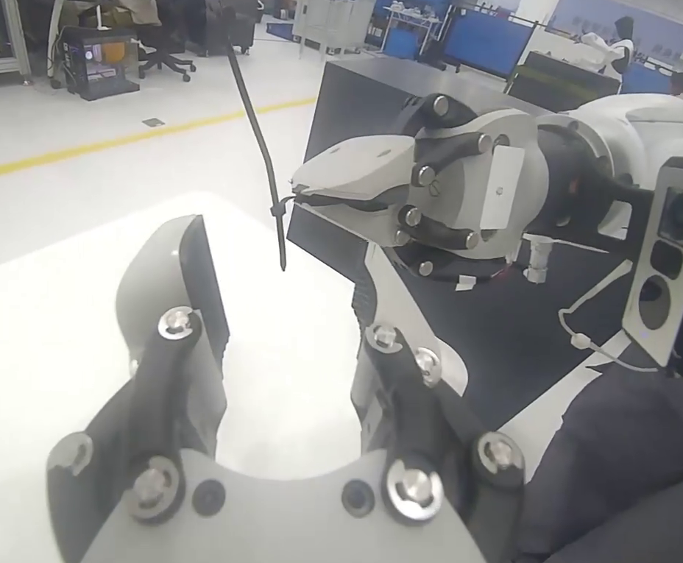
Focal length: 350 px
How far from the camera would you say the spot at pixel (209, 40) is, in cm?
The camera is 332.3 centimeters from the spot at pixel (209, 40).
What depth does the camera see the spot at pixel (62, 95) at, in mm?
About 2145 millimeters.
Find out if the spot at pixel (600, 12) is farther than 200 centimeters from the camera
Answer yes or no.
Yes
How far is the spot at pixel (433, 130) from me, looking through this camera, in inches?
Close to 6.3 inches.
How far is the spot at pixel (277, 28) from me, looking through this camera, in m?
I'd say 4.975 meters.
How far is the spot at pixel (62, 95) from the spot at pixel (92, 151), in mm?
About 888 millimeters, straight-line.
